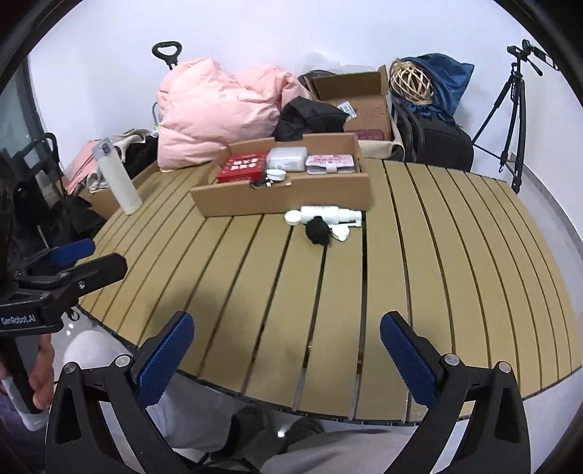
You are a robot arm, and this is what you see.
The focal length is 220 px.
Looking at this photo, what's the depth of the surface at (186, 424), in mm?
=> 252 millimetres
How far off is the surface at (264, 125) from whoever took this picture, in mm?
=> 535 millimetres
How long would a straight line from the surface at (186, 424) to the surface at (264, 125) be, in mm?
=> 682 millimetres
Tell me how far into the scene the surface at (278, 206) sits, measured from the camera. [mm]
=> 370 millimetres
how far away is the surface at (195, 74) from the camera in this shot
[mm]
=> 501 millimetres
From the camera, how far is the surface at (129, 351), in mm?
=> 236 millimetres
